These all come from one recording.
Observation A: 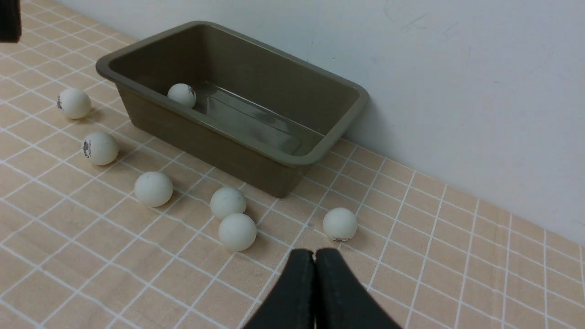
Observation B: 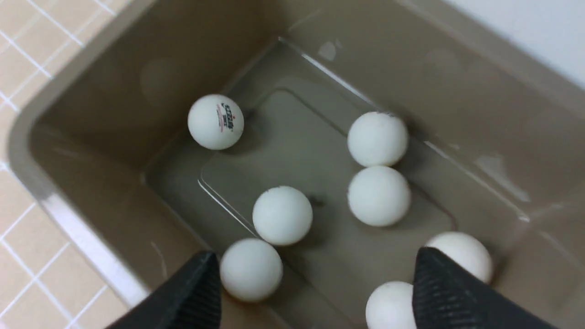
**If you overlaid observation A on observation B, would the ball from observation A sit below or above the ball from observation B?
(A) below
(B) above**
(A) below

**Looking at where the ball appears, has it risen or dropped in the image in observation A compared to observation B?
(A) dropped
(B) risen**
(A) dropped

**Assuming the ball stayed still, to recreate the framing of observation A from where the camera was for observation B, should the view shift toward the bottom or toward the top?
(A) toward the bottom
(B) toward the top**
(B) toward the top

